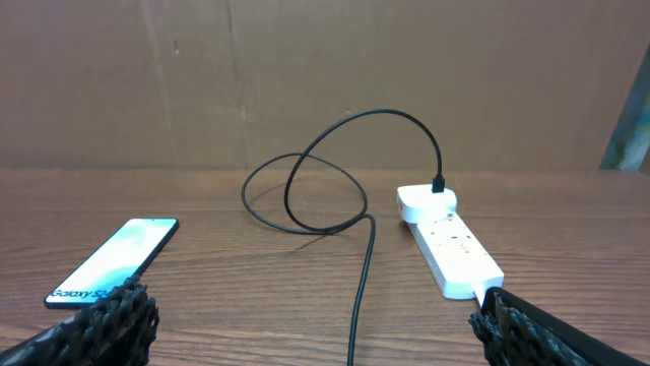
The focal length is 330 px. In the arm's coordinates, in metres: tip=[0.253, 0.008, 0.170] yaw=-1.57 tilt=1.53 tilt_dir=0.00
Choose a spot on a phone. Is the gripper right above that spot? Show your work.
Phone: at (113, 261)
Where the gripper would land: below the image
Offset right in the image: about -0.251 m
Offset up in the image: about 0.229 m
Image right, in the arm's axes = (cos(yaw), sin(yaw)) = (cos(-1.57), sin(-1.57)) = (0.001, -1.000)
Image up, in the arm's axes = (-sin(yaw), cos(yaw)) = (1.000, 0.001)
Move = offset right * image right + offset up * image up = -0.251 * (0.001, -1.000) + 0.229 * (1.000, 0.001) = (0.229, 0.251) m
Target = tip + move = (0.253, 0.008) + (0.229, 0.251) = (0.482, 0.259) m
Length of the move = sqrt(0.229^2 + 0.251^2) = 0.340 m
Lined up (within 0.02 m)? 0.340 >= 0.02, so no
